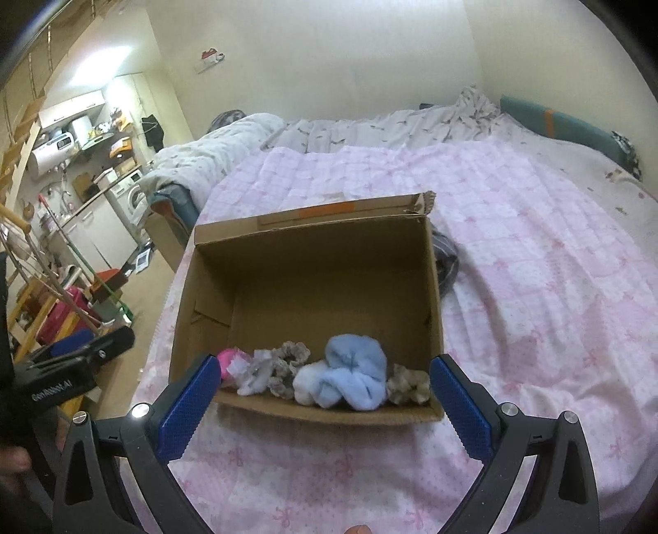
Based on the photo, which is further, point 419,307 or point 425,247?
point 419,307

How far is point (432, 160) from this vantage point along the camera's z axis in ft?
2.200

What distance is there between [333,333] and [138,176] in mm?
3273

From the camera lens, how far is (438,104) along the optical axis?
1230 mm

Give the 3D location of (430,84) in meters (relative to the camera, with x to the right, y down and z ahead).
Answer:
(0.664, -1.288, 1.147)

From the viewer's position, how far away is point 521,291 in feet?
0.904

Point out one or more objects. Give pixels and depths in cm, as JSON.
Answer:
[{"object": "grey-brown scrunchie", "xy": [290, 357], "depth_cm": 30.7}, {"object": "open cardboard box", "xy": [313, 247], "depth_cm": 28.9}, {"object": "beige scrunchie", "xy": [409, 384], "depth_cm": 23.2}, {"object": "bed", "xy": [535, 247], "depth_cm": 31.6}, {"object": "dark cloth", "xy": [446, 263], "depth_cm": 31.1}]

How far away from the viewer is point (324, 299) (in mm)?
330

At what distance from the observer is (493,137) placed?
2.370ft

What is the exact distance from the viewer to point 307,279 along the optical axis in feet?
1.141

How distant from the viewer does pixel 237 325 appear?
1.163ft

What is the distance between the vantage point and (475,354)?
265 mm

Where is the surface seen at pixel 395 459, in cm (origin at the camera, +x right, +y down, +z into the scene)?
(6.5, 16.7, 19.4)

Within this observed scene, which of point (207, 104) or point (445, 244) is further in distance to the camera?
point (207, 104)

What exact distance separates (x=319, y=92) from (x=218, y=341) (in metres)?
1.625

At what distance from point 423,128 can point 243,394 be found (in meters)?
1.276

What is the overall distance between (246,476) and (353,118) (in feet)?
5.855

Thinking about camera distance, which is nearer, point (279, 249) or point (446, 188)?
point (279, 249)
